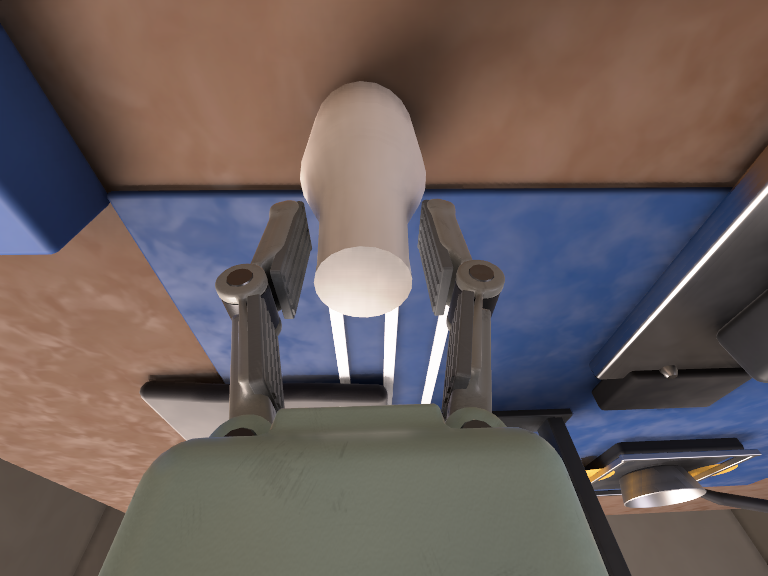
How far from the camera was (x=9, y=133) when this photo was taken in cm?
15.7

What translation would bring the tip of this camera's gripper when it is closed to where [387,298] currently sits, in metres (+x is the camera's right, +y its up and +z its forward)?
(0.009, -0.022, -0.023)

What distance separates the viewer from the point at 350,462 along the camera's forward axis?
51 mm

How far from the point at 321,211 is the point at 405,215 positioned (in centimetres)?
3.2

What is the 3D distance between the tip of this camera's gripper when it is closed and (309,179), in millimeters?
37

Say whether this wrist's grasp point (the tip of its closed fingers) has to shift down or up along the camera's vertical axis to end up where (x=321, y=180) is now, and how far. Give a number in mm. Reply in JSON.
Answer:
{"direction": "up", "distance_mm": 24}

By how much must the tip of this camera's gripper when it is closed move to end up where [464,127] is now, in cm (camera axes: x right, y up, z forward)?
(5.7, 7.8, 6.3)

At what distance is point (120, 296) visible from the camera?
284mm

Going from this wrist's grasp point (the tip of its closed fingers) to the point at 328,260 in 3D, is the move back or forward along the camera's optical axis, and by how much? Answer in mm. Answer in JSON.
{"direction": "back", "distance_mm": 36}

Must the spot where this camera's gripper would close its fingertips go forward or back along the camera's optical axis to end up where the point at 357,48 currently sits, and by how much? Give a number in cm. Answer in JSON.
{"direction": "forward", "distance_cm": 3.4}

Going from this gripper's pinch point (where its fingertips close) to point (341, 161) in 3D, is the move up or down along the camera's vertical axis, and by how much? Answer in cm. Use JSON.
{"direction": "up", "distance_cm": 3.1}

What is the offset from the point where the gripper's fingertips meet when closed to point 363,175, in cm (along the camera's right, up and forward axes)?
(0.0, 2.4, -1.1)

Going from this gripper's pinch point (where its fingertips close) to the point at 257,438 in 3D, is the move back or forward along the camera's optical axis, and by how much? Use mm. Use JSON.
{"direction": "back", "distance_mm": 78}

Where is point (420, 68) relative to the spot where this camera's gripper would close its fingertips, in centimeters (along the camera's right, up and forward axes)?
(2.8, 9.9, 4.1)

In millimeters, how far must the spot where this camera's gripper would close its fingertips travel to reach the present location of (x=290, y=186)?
113

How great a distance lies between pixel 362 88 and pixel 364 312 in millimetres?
123

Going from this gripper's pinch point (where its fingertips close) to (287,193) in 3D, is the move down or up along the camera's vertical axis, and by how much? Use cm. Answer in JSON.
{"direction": "up", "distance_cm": 4.4}

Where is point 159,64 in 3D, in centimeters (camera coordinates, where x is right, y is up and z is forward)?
(-11.7, 11.6, 17.0)

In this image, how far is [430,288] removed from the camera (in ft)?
0.41
